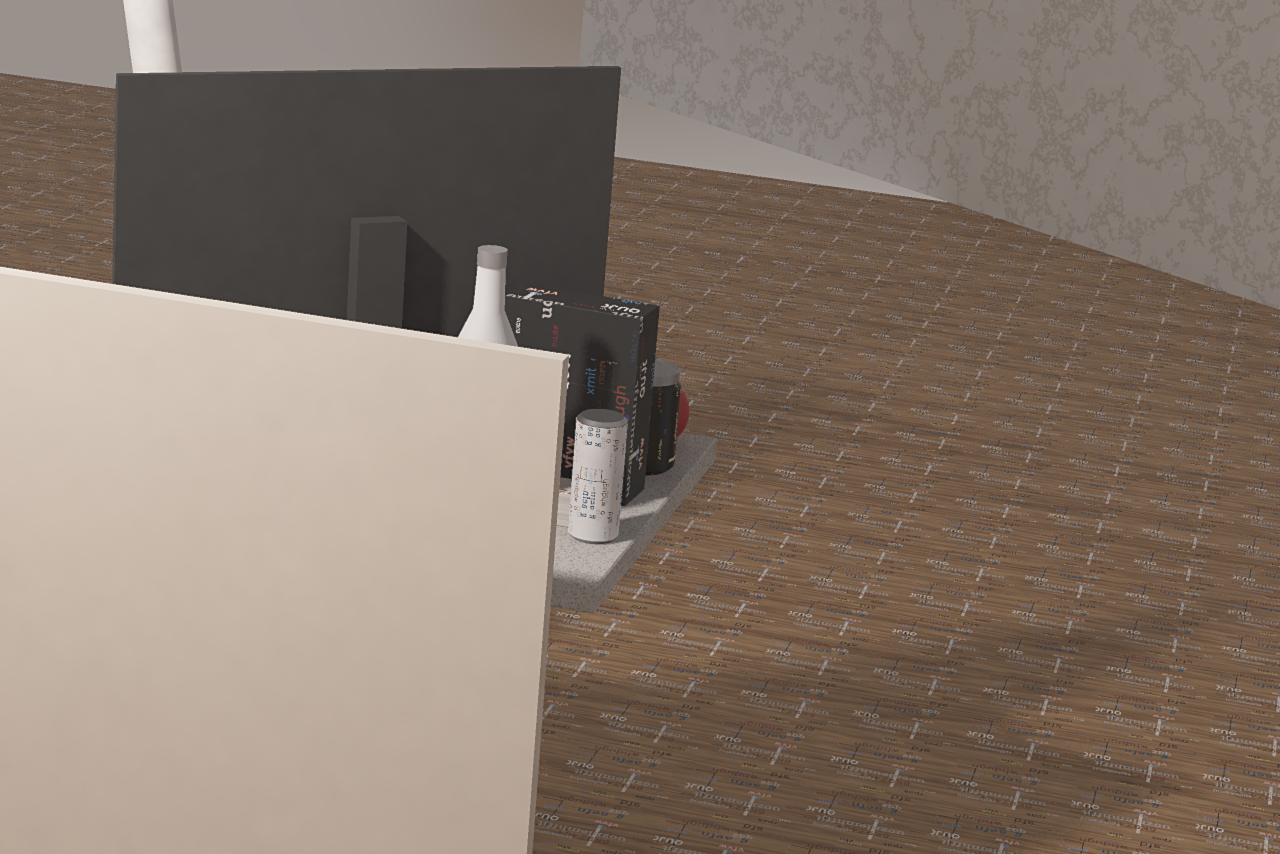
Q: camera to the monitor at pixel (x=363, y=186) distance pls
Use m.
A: The monitor at pixel (x=363, y=186) sits about 2.82 metres away.
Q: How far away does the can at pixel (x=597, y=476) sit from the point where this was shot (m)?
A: Approximately 2.70 metres.
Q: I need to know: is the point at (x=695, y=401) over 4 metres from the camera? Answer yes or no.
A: yes
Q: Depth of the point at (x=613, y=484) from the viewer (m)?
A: Roughly 2.71 metres.
